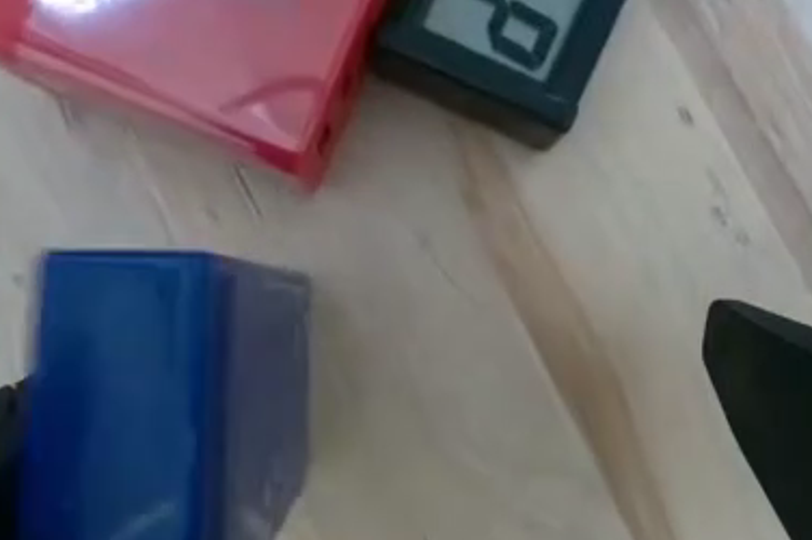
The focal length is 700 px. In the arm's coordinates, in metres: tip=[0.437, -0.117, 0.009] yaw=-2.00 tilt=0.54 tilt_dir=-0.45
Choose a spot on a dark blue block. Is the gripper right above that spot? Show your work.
Dark blue block: pixel (160, 422)
Spot straight below the gripper: (451, 324)
Gap right in the picture ≈ -0.030 m
Gap up in the picture ≈ -0.009 m
Picture right, in the arm's axes = (cos(yaw), sin(yaw)) = (cos(-2.00), sin(-2.00)) = (-0.416, -0.909)
Picture up, in the arm's axes = (-sin(yaw), cos(yaw)) = (0.909, -0.416)
Move = gap right · picture right + gap up · picture up = -0.030 · (-0.416, -0.909) + (-0.009) · (0.909, -0.416) = (0.004, 0.031) m
Goal = tip + move = (0.437, -0.117) + (0.004, 0.031) = (0.441, -0.086) m
Length of the move = √(0.004² + 0.031²) = 0.031 m
Lined up (within 0.02 m)? 0.031 ≥ 0.02, so no
